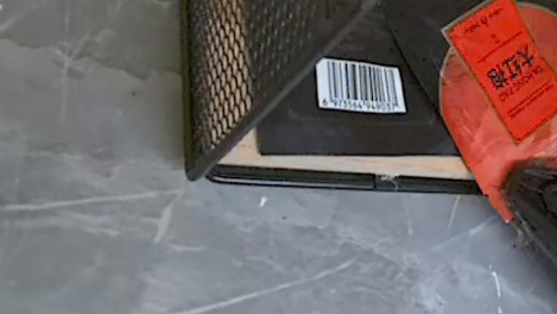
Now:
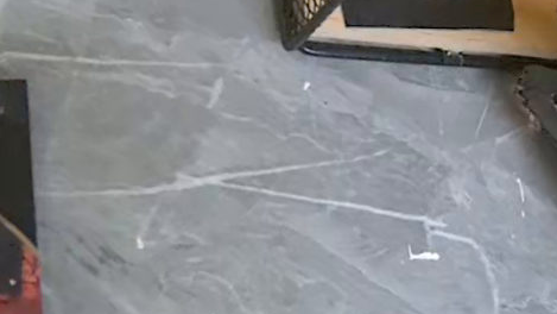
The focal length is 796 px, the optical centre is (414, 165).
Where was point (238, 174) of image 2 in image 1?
[189, 312]
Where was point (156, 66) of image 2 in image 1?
[96, 203]
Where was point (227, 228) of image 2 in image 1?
out of view
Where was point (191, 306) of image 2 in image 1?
out of view
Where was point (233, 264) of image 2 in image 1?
out of view
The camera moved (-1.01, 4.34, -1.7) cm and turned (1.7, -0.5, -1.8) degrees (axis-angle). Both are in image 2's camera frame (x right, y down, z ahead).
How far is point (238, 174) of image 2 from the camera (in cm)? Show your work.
In image 1: (189, 312)
Lens distortion: small, but non-square pixels can throw off triangulation
Depth ≈ 25.5 cm
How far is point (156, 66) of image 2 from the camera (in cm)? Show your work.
In image 1: (96, 203)
Lens distortion: small, but non-square pixels can throw off triangulation
Depth ≈ 25.0 cm
